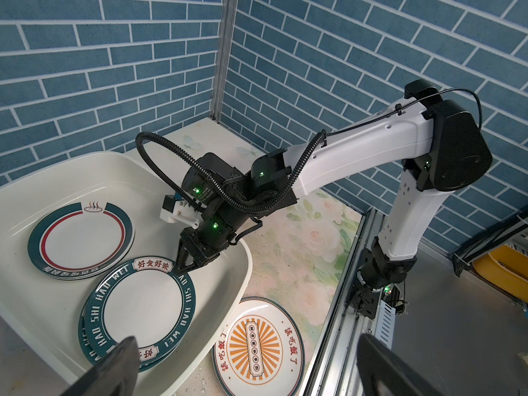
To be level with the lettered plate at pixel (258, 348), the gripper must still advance 21.4 centimetres.
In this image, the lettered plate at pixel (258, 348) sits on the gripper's right.
